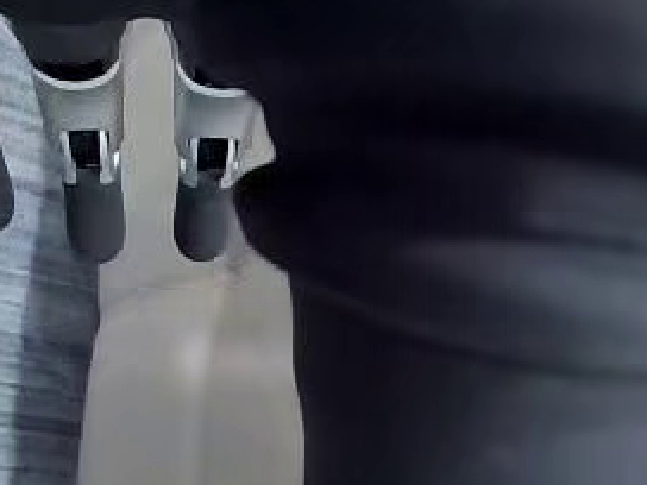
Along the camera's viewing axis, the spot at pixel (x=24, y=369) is 49.6 cm out.
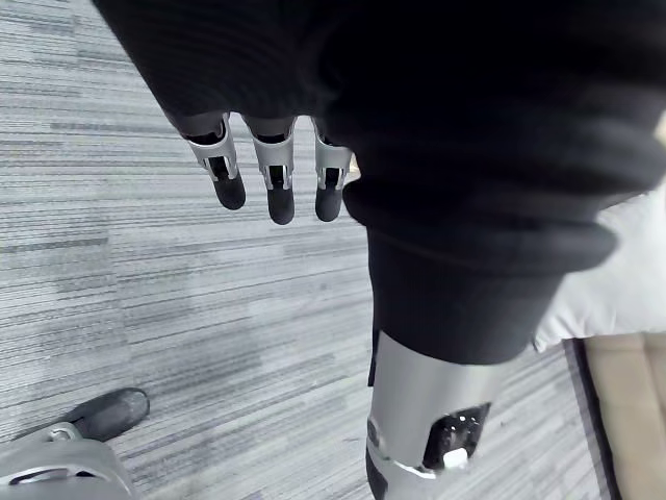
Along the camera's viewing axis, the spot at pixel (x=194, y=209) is 63.7 cm out.
